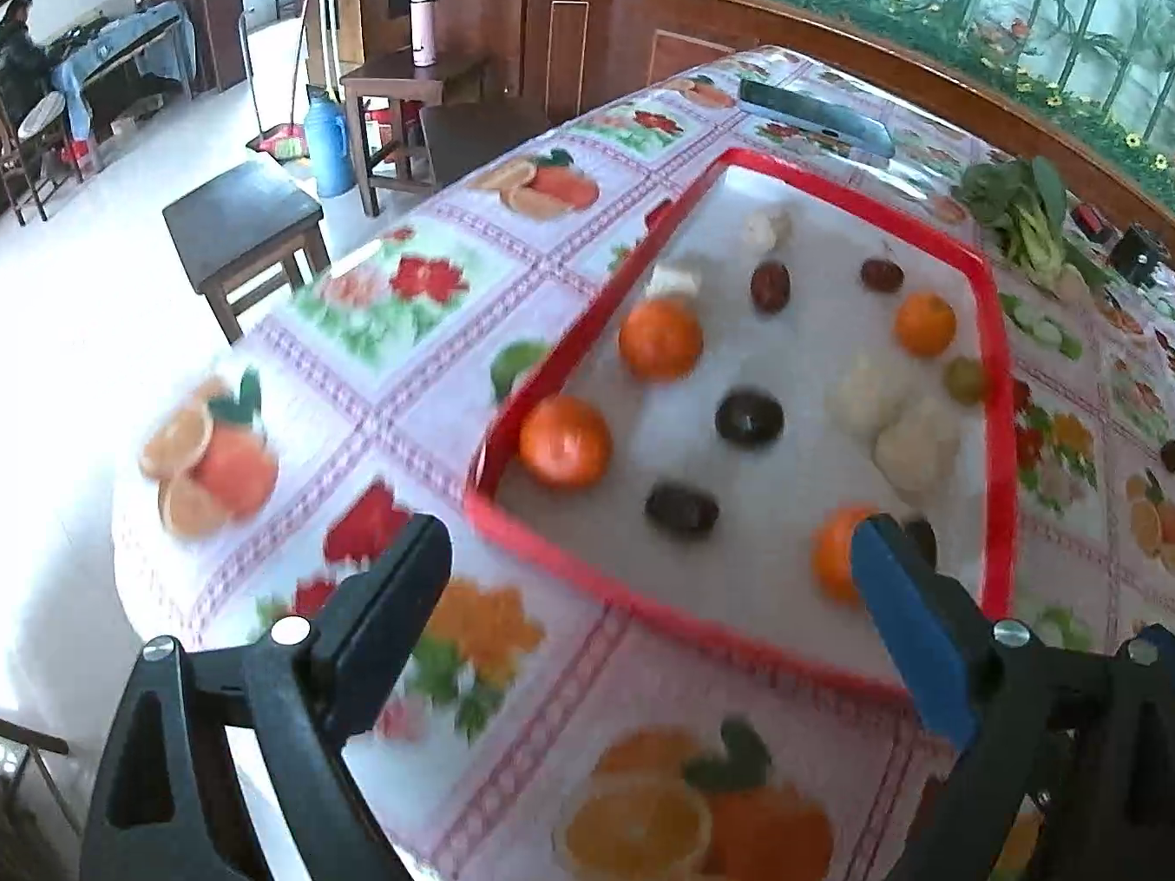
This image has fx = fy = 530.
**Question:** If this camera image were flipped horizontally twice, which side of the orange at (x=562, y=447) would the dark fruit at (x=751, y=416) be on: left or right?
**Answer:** right

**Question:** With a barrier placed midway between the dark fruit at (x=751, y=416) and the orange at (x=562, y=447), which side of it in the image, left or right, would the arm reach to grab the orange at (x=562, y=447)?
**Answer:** left

